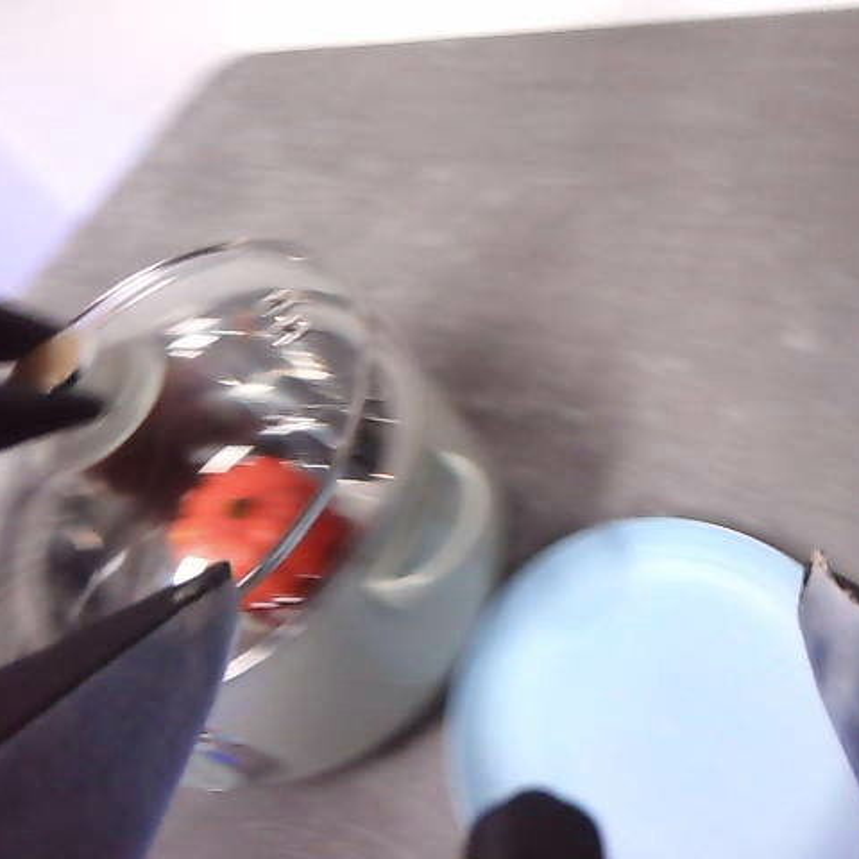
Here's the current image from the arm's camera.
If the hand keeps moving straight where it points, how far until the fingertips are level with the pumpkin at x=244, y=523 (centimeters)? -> 24.8 centimeters
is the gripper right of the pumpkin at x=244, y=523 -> Yes
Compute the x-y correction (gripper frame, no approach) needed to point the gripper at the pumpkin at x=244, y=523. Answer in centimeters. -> 14.0 centimeters left, 12.1 centimeters down
